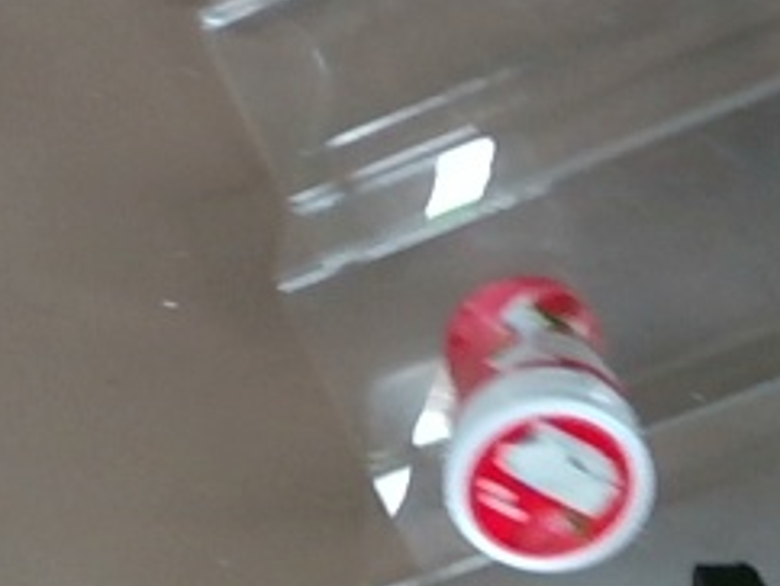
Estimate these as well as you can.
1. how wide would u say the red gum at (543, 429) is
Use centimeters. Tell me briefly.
The estimated width of the red gum at (543, 429) is 5.0 cm.
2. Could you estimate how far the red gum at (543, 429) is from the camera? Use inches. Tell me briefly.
The red gum at (543, 429) lies at roughly 12.7 in from the camera.
